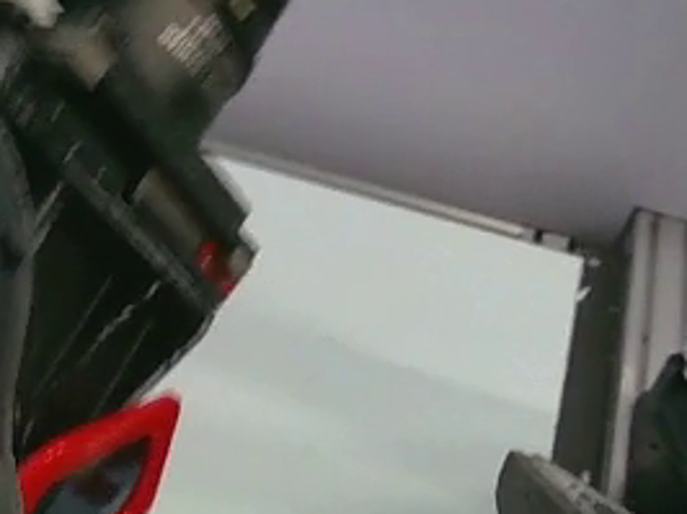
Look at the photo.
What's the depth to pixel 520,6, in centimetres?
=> 78.0 centimetres
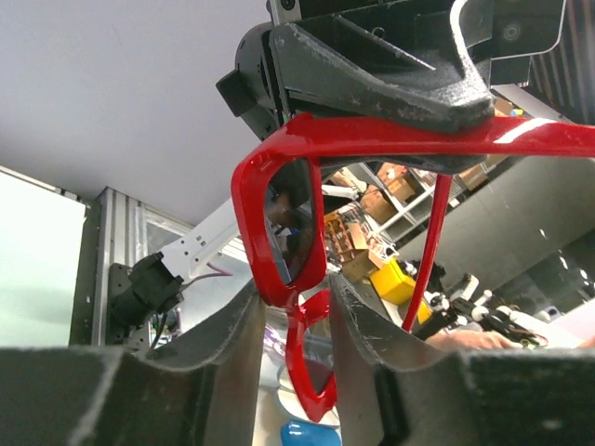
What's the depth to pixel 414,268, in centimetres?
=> 332.8 centimetres
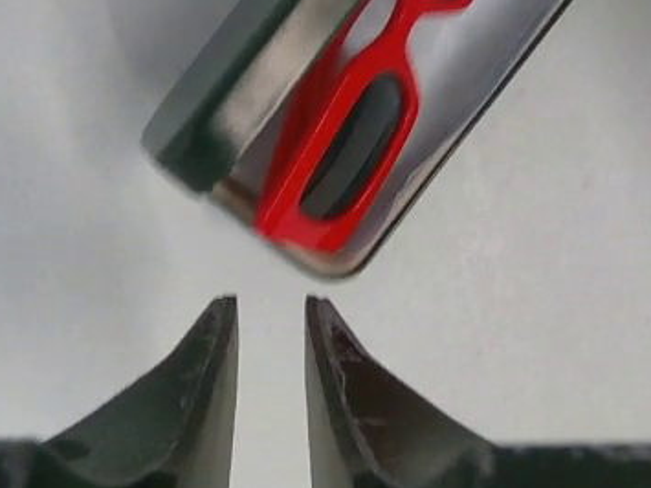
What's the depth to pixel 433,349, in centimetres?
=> 25.8 centimetres
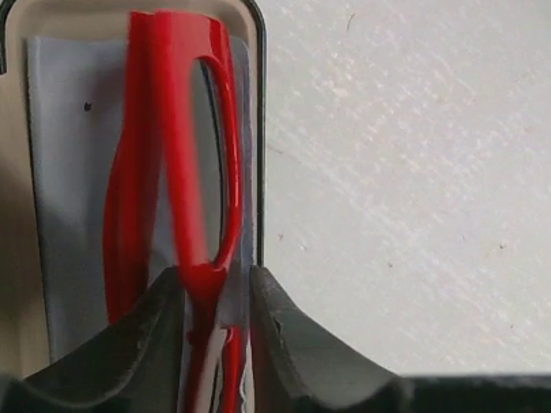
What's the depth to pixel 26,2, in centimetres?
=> 12.7 centimetres
